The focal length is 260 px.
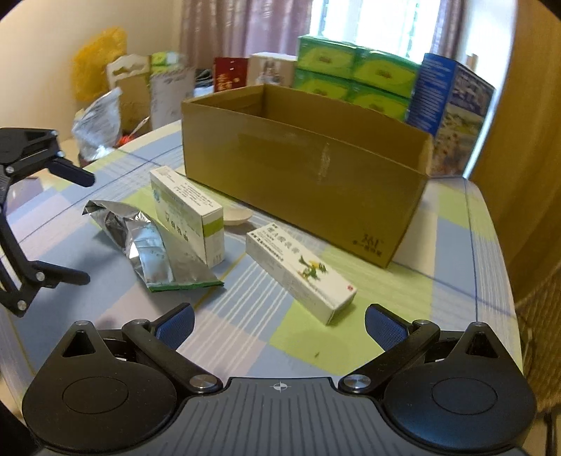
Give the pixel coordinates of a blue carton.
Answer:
(452, 94)

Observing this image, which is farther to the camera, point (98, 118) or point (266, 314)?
point (98, 118)

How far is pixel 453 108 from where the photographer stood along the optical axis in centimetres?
39.7

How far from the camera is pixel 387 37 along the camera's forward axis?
114.3 cm

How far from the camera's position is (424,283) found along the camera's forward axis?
0.948ft

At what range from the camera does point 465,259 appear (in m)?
0.331

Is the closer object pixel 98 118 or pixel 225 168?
pixel 225 168

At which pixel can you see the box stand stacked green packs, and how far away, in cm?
(350, 73), 45.6 cm

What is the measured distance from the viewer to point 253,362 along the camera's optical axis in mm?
201

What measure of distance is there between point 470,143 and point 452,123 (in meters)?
0.135

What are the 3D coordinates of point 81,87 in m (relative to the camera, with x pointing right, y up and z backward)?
(-1.174, 0.921, -1.015)

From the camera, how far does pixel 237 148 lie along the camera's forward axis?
31.4cm

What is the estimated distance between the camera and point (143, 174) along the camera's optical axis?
0.405 meters

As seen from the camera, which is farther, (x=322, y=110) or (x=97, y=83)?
(x=97, y=83)

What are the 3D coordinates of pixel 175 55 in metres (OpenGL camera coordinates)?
(-0.590, 1.067, -1.136)

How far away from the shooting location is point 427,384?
0.162 feet

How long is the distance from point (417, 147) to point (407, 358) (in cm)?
41.1

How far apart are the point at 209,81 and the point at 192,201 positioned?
146.2 centimetres

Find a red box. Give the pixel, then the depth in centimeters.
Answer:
[230, 73], 57.4 centimeters

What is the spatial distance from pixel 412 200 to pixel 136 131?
125.1 centimetres

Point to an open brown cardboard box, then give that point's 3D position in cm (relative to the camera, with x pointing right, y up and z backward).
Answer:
[309, 172], at (3.3, 7.7, -28.1)

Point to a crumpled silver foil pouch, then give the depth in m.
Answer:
(151, 245), 0.216 m

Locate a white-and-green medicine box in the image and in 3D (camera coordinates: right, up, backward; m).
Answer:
[189,210], at (-0.085, 0.031, -0.238)
